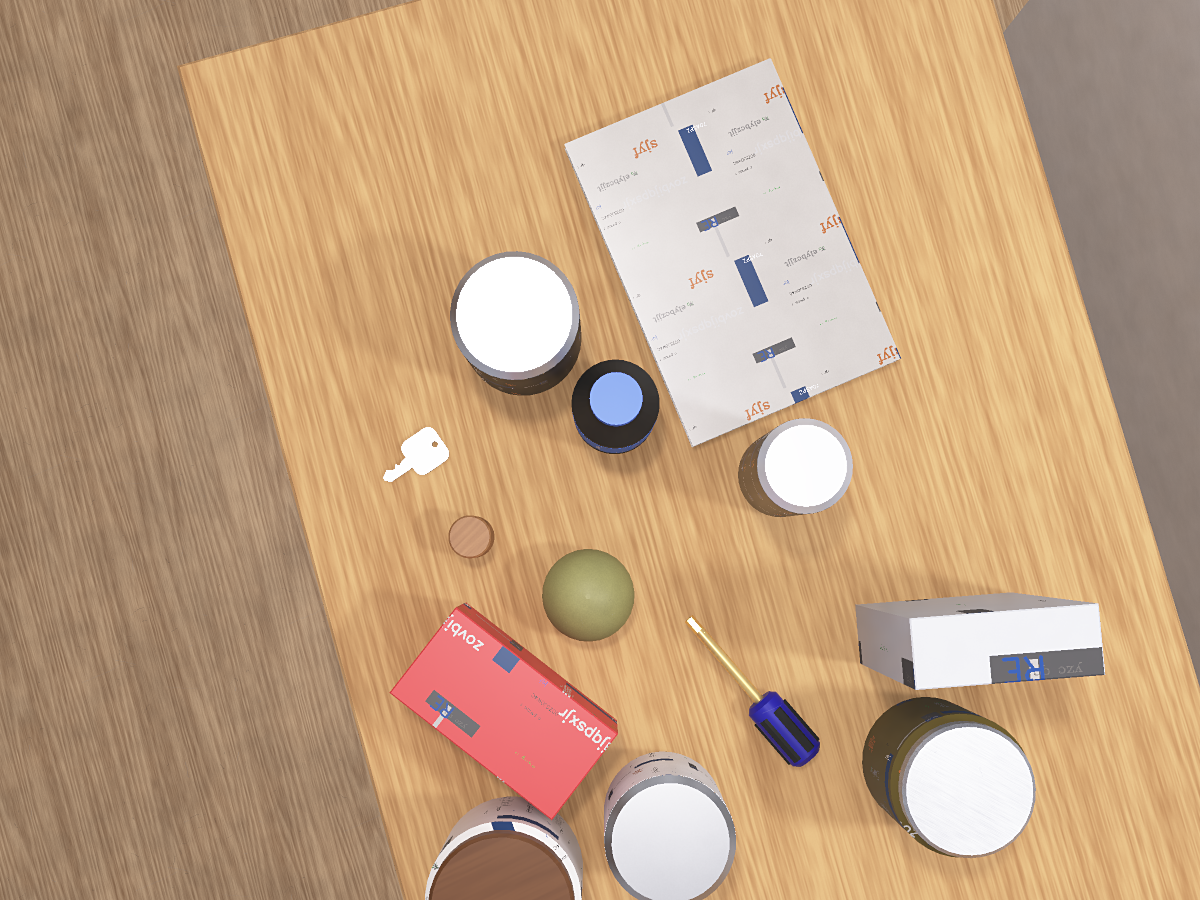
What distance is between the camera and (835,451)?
89.9 cm

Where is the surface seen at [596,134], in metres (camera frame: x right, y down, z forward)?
(-0.002, -0.199, 1.031)

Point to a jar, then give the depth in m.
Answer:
(949,777), 0.898 m

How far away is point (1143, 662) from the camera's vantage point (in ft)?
3.364

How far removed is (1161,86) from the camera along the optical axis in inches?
50.71

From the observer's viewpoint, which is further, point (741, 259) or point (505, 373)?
point (741, 259)

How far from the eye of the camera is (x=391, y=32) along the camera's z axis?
3.437 feet

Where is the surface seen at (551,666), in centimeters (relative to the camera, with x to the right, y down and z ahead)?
(-3.1, 13.6, 102.5)

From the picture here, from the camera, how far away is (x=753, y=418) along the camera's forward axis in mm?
1021

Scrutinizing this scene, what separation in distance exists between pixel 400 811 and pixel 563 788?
13.1 centimetres

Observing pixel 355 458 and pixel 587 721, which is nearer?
pixel 587 721

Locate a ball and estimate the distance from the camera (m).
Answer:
(588, 595), 0.971 m

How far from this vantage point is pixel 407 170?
3.421 ft

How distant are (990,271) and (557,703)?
0.389 meters

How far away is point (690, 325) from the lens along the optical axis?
3.359ft

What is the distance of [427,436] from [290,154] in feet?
0.662

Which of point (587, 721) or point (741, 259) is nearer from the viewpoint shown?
point (587, 721)

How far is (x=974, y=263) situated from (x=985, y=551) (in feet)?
0.602

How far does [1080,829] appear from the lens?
1.020 m
